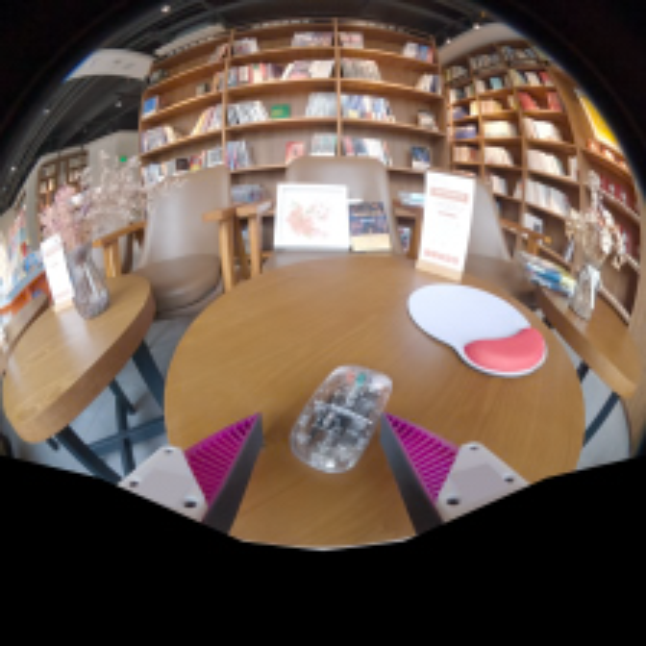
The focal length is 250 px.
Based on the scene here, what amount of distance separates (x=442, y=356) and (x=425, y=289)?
184 millimetres

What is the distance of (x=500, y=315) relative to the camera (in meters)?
0.358

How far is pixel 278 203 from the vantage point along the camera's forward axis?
939 millimetres

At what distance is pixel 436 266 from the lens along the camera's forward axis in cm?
50.5

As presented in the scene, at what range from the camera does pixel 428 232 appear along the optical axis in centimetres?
48.7

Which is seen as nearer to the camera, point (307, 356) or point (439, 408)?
point (439, 408)

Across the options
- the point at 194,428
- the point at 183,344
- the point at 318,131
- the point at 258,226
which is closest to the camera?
the point at 194,428

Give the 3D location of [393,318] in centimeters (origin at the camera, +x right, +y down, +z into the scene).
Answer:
(10.2, -0.5, 35.6)

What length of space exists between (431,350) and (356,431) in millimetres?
161

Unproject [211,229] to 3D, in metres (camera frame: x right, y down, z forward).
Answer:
(-0.499, -0.415, 0.999)

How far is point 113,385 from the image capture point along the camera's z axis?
67.3 centimetres

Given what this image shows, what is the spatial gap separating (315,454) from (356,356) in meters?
0.135

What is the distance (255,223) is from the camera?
805 millimetres

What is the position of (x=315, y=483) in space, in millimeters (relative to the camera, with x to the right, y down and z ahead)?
(-6, 120, 161)

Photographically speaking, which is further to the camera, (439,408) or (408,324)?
(408,324)

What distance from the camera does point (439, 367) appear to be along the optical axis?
0.873 feet

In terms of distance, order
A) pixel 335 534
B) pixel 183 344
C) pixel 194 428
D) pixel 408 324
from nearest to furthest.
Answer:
pixel 335 534
pixel 194 428
pixel 183 344
pixel 408 324

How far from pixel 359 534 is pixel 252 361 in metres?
0.211

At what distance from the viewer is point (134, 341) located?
34.0 cm

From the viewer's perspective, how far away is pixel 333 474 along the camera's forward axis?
16.7 centimetres

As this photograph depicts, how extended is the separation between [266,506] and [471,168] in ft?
13.227

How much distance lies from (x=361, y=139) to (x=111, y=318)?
1944 millimetres

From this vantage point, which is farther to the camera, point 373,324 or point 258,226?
point 258,226
